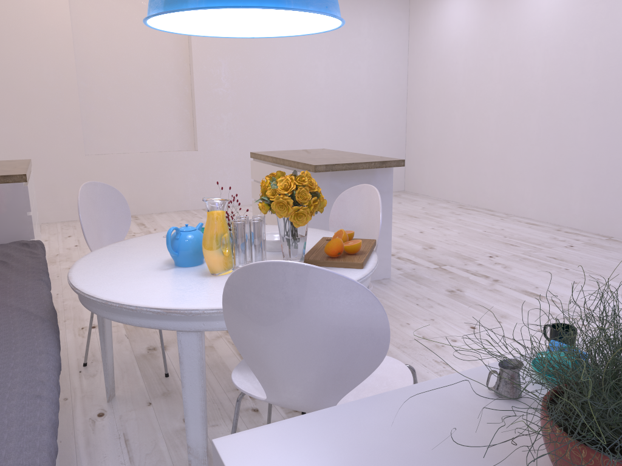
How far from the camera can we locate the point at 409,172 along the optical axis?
7582mm

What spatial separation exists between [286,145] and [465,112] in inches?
87.2

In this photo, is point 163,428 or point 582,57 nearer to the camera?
point 163,428

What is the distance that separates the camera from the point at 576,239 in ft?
15.8

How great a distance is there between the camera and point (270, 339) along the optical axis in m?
1.29

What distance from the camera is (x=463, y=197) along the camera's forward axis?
6629 mm

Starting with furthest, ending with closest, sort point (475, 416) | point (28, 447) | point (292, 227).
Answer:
point (292, 227)
point (28, 447)
point (475, 416)

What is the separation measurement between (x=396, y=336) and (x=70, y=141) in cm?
445

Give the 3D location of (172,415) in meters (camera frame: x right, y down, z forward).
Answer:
(-0.55, 0.72, 2.13)

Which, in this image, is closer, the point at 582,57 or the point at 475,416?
the point at 475,416

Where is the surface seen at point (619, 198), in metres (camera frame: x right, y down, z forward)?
(2.74, -0.31, 4.78)

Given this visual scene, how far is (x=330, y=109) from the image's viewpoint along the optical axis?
22.9 ft

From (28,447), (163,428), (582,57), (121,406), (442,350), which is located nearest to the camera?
(28,447)

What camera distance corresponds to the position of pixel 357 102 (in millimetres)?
7121

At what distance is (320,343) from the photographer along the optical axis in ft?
4.10

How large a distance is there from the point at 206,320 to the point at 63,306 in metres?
2.17

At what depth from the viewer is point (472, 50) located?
621cm

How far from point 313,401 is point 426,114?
248 inches

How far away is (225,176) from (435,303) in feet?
12.7

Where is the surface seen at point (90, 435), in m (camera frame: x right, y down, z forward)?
(-0.82, 0.75, 2.00)

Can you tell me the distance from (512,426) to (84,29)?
603cm

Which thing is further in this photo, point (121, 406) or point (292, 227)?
point (121, 406)

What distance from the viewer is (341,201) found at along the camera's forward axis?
254 centimetres
